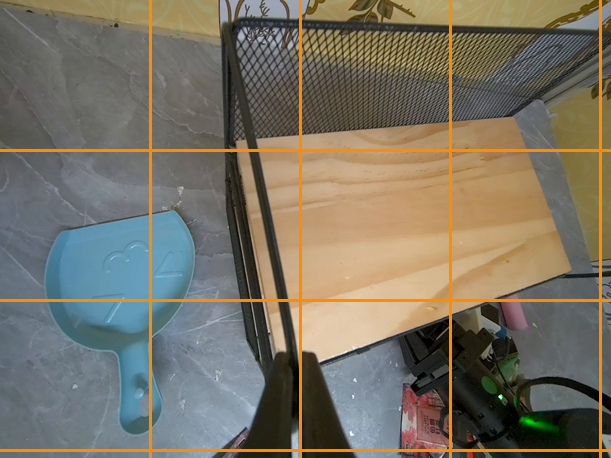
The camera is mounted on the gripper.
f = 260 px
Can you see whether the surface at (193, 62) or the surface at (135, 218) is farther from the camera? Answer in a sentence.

Comparing the surface at (135, 218) and the surface at (193, 62), the more distant object is the surface at (193, 62).

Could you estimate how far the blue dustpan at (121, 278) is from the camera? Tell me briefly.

The depth of the blue dustpan at (121, 278) is 10.8 inches.

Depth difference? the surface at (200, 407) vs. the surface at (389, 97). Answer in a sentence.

From the camera, the surface at (200, 407) is more distant than the surface at (389, 97) by 3.0 inches.

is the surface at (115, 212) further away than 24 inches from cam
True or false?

false

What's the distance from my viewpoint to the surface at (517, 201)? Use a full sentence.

The camera's distance to the surface at (517, 201) comes out to 9.5 inches.

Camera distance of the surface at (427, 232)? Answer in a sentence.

The camera is separated from the surface at (427, 232) by 8.2 inches.

